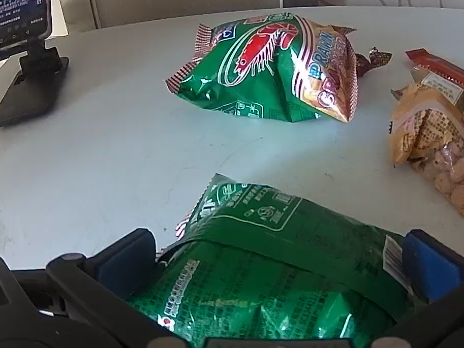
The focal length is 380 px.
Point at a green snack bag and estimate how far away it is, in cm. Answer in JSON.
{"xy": [281, 66], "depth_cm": 23.3}
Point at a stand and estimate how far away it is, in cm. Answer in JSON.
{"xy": [30, 96], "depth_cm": 30.0}
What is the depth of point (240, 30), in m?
0.244
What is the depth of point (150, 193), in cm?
22.1
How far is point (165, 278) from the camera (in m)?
0.113
